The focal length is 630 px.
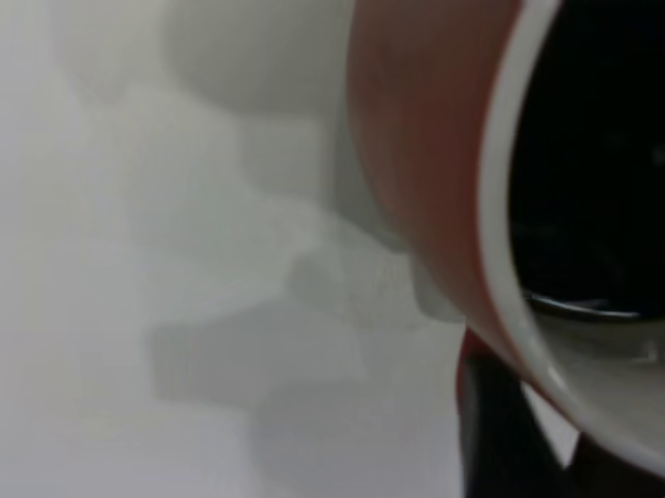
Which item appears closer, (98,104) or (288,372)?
(98,104)

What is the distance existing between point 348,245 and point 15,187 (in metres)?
0.092

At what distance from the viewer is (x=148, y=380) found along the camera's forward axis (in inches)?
7.78

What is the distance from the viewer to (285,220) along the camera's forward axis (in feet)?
0.585

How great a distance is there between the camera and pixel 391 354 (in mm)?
195

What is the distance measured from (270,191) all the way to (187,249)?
0.098 feet

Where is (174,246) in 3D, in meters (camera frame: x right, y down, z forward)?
(-0.047, -0.003, 0.181)

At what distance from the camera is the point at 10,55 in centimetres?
16.2

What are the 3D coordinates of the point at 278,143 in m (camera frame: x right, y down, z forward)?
(-0.016, -0.030, 0.170)

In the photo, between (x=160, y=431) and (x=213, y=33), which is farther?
(x=160, y=431)

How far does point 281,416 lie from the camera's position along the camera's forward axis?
8.00 inches

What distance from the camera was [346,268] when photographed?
0.184 m

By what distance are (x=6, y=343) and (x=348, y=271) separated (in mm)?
105

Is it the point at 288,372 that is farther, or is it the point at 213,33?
the point at 288,372

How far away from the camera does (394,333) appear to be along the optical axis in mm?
192

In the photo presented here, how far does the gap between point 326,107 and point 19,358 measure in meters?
0.120

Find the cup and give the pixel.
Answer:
(437, 156)

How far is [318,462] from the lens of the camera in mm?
210
